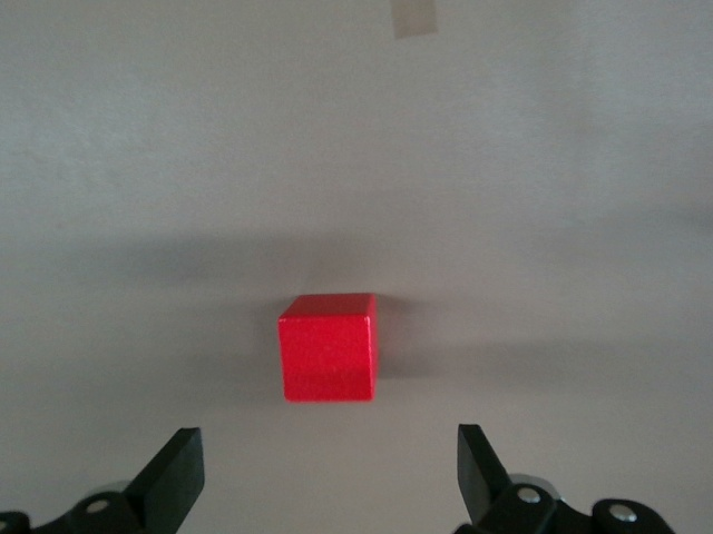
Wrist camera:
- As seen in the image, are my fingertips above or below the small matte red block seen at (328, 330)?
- The fingertips appear below the small matte red block seen at (328, 330) in the image.
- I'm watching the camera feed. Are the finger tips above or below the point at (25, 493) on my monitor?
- In the picture, the finger tips are above the point at (25, 493).
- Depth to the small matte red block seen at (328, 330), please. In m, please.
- About 0.229 m.
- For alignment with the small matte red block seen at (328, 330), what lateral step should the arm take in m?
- That's 0.007 m left.
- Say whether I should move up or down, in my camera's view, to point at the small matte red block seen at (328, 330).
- Up, as the camera sees it.
